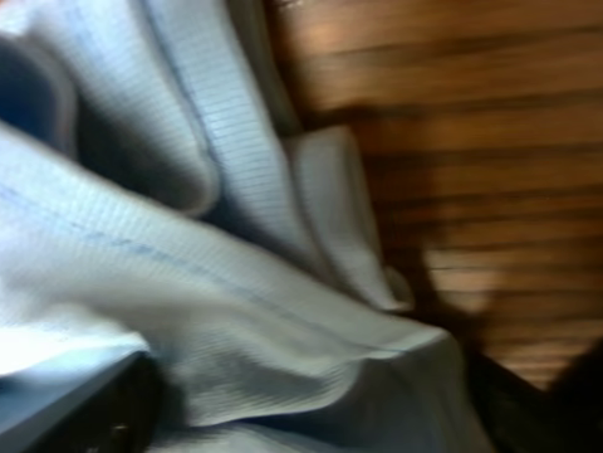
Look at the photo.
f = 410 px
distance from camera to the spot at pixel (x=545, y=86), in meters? Somewhere near 0.060m.
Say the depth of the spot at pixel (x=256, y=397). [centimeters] Depth: 8.2cm.
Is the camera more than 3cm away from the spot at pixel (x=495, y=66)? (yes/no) yes
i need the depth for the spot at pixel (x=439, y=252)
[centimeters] Roughly 8.0cm from the viewpoint.
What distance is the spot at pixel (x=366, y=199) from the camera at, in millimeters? It's roughly 73mm from the lens.
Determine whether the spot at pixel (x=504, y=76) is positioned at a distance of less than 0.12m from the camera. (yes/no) yes
